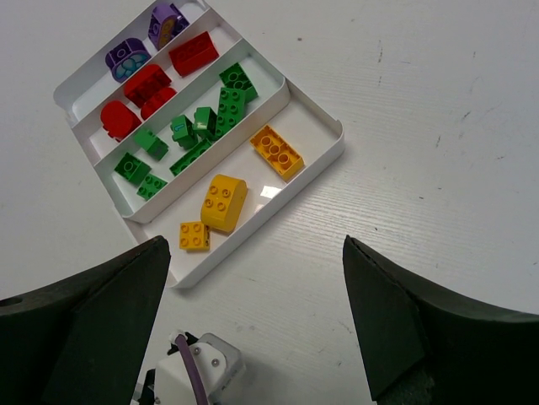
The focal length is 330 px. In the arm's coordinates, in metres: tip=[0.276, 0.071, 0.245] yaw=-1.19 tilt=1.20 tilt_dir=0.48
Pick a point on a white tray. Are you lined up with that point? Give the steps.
White tray: pixel (281, 105)
Where the gripper would land if lowered straight down: (315, 283)
Offset right in the image ~ -0.034 m
Offset up in the image ~ 0.217 m
Image right, in the arm's axes = (cos(yaw), sin(yaw)) = (cos(-1.19), sin(-1.19)) = (0.372, -0.928)
Image up, in the arm's axes = (-sin(yaw), cos(yaw)) = (0.928, 0.372)
Move = offset right * image right + offset up * image up = -0.034 * (0.372, -0.928) + 0.217 * (0.928, 0.372) = (0.189, 0.112) m
New position = tip + move = (0.276, 0.071) + (0.189, 0.112) = (0.465, 0.183) m
Distance to move = sqrt(0.189**2 + 0.112**2) = 0.220 m
Lined up (within 0.02 m)? 0.220 >= 0.02, so no
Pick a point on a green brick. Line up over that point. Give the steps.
Green brick: pixel (234, 78)
Where the gripper would land if lowered straight down: (315, 283)
Offset right in the image ~ -0.096 m
Offset up in the image ~ 0.264 m
Image right, in the arm's axes = (cos(yaw), sin(yaw)) = (cos(-1.19), sin(-1.19)) = (0.372, -0.928)
Image up, in the arm's axes = (-sin(yaw), cos(yaw)) = (0.928, 0.372)
Move = offset right * image right + offset up * image up = -0.096 * (0.372, -0.928) + 0.264 * (0.928, 0.372) = (0.209, 0.187) m
New position = tip + move = (0.276, 0.071) + (0.209, 0.187) = (0.485, 0.258) m
Distance to move = sqrt(0.209**2 + 0.187**2) = 0.280 m
Lined up before the move (within 0.02 m)? 0.280 >= 0.02, so no
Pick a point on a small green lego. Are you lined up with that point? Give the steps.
Small green lego: pixel (131, 168)
Where the gripper would land if lowered straight down: (315, 283)
Offset right in the image ~ -0.233 m
Offset up in the image ~ 0.146 m
Image right, in the arm's axes = (cos(yaw), sin(yaw)) = (cos(-1.19), sin(-1.19)) = (0.372, -0.928)
Image up, in the arm's axes = (-sin(yaw), cos(yaw)) = (0.928, 0.372)
Move = offset right * image right + offset up * image up = -0.233 * (0.372, -0.928) + 0.146 * (0.928, 0.372) = (0.049, 0.271) m
New position = tip + move = (0.276, 0.071) + (0.049, 0.271) = (0.325, 0.342) m
Distance to move = sqrt(0.049**2 + 0.271**2) = 0.275 m
Lined up (within 0.02 m)? 0.275 >= 0.02, so no
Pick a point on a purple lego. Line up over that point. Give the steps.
Purple lego: pixel (130, 55)
Where the gripper would land if lowered straight down: (315, 283)
Offset right in the image ~ -0.243 m
Offset up in the image ~ 0.308 m
Image right, in the arm's axes = (cos(yaw), sin(yaw)) = (cos(-1.19), sin(-1.19)) = (0.372, -0.928)
Image up, in the arm's axes = (-sin(yaw), cos(yaw)) = (0.928, 0.372)
Move = offset right * image right + offset up * image up = -0.243 * (0.372, -0.928) + 0.308 * (0.928, 0.372) = (0.195, 0.340) m
New position = tip + move = (0.276, 0.071) + (0.195, 0.340) = (0.471, 0.411) m
Distance to move = sqrt(0.195**2 + 0.340**2) = 0.392 m
Lined up before the move (within 0.02 m)? 0.392 >= 0.02, so no
